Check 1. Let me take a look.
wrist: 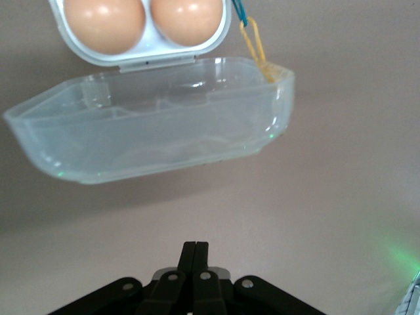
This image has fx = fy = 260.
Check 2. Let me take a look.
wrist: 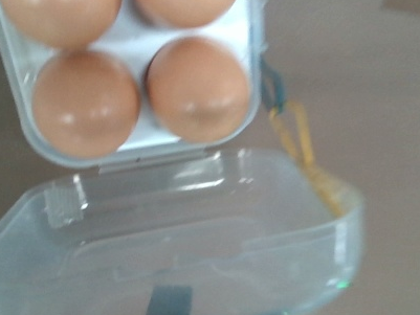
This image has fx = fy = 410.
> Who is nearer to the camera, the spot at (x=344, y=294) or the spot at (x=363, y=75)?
the spot at (x=363, y=75)
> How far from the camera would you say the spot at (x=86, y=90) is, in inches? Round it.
6 inches
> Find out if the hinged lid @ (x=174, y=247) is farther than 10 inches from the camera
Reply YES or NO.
NO
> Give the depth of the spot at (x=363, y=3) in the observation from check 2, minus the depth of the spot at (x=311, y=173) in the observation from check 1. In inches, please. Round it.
-3 inches
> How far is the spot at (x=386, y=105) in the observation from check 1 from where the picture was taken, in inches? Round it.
10 inches
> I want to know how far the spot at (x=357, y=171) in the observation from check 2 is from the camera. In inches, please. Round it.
10 inches
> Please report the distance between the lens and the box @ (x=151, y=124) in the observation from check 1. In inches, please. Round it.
6 inches
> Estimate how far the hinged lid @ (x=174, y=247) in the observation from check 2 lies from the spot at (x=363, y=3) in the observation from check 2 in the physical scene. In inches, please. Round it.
6 inches
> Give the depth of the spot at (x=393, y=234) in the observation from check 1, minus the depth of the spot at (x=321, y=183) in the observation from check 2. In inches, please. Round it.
6 inches
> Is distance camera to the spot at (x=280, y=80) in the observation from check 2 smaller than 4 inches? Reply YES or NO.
NO
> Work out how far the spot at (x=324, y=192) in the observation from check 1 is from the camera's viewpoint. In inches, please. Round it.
12 inches
